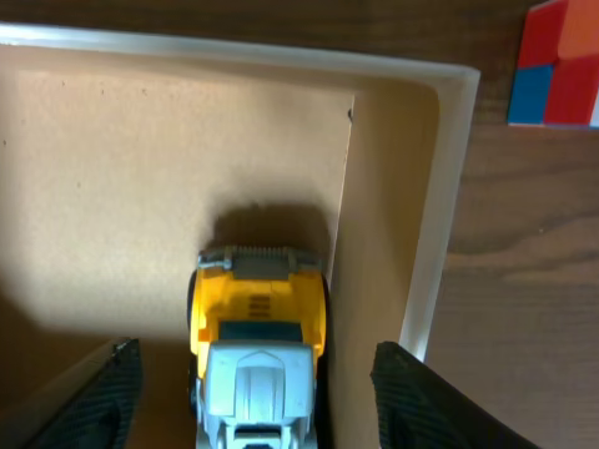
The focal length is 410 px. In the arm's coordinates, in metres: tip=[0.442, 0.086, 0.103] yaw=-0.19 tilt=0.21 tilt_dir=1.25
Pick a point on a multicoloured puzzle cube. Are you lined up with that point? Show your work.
Multicoloured puzzle cube: pixel (587, 67)
Spot straight below the gripper: (251, 292)
Error right in the picture ~ 0.119 m
Error up in the picture ~ 0.078 m
Picture right, in the arm's axes = (cos(yaw), sin(yaw)) = (cos(-0.19), sin(-0.19)) = (0.982, -0.189)
Picture up, in the arm's axes = (-sin(yaw), cos(yaw)) = (0.189, 0.982)
Move = error right * picture right + error up * picture up = 0.119 * (0.982, -0.189) + 0.078 * (0.189, 0.982) = (0.132, 0.054) m
New position = tip + move = (0.442, 0.086) + (0.132, 0.054) = (0.574, 0.140) m
Length of the move = sqrt(0.132**2 + 0.054**2) = 0.143 m
Lined up (within 0.02 m)? 0.143 >= 0.02, so no
